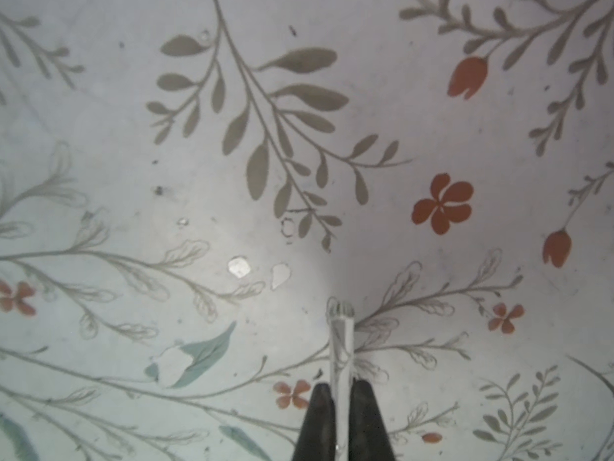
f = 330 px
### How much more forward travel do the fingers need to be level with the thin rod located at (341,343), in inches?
approx. 0.7 inches

